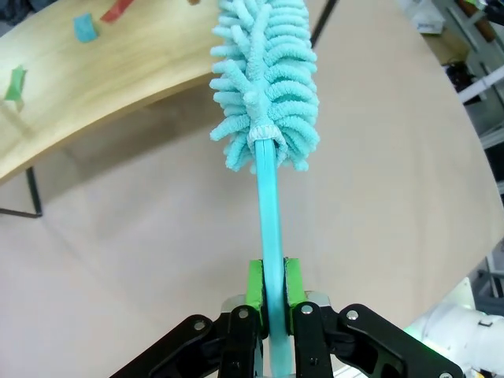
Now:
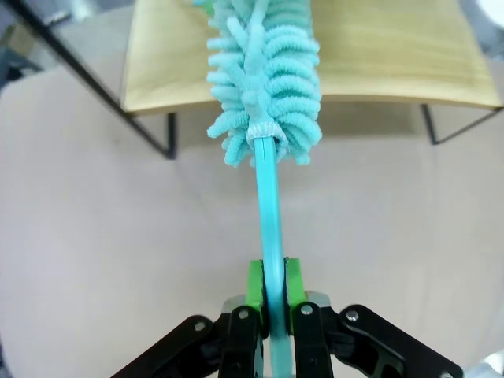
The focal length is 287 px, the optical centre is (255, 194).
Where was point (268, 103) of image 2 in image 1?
moved
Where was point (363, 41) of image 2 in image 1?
[117, 55]
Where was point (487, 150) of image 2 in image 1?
[352, 91]
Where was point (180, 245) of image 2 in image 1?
[67, 288]
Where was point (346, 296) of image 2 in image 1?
[225, 293]
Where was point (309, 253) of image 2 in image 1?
[172, 262]
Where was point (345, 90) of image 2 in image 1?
[98, 116]
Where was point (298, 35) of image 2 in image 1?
moved
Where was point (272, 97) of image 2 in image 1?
moved
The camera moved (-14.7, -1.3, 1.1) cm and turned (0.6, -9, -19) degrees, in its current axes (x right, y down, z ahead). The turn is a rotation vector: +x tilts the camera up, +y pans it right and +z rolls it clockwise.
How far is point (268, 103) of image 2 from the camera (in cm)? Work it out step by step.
Match in image 1: it moved, so can't triangulate
Depth by eye ~ 13.5 cm
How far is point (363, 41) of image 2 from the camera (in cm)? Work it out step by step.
Match in image 1: (117, 55)
Lens distortion: too large to triangulate
Depth by eye ~ 23.1 cm
